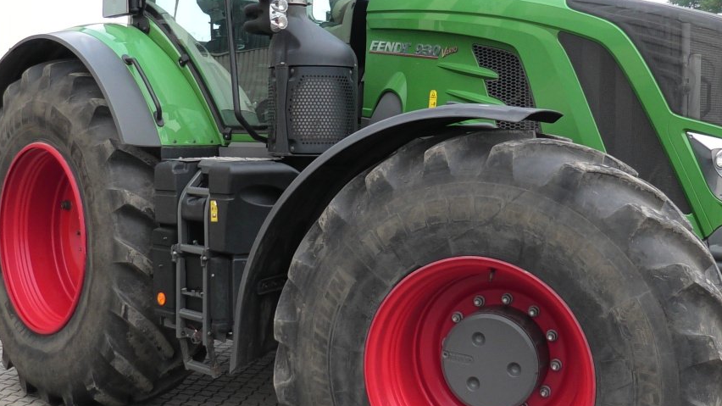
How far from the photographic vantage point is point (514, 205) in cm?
231

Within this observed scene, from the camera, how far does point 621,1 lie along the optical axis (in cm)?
280

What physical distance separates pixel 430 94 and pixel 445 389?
111cm

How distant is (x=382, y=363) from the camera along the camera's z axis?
8.42 ft

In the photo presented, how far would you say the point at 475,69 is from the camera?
3.02m

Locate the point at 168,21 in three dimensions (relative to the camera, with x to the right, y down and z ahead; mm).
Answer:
(-934, -881, 4061)

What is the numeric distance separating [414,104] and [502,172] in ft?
3.00

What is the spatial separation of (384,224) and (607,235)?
0.65 m

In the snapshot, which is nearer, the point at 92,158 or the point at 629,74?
the point at 629,74

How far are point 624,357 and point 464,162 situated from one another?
69 centimetres

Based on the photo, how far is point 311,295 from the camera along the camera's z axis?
2606mm

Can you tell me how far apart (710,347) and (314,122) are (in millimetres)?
1679

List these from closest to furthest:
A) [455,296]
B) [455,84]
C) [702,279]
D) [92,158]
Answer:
[702,279] → [455,296] → [455,84] → [92,158]

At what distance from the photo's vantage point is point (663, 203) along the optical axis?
225 centimetres

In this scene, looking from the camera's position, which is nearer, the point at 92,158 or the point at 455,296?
the point at 455,296

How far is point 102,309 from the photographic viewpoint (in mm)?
3599

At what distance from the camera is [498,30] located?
2944 millimetres

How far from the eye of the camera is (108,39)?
3982 millimetres

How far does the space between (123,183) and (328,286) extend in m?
1.41

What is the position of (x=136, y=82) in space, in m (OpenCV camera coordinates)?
(-1.00, -0.54, 3.73)

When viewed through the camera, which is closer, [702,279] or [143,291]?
[702,279]

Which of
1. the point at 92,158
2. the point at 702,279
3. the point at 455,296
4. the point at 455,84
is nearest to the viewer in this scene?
the point at 702,279

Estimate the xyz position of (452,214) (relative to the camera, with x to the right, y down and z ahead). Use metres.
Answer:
(0.26, 0.03, 2.39)
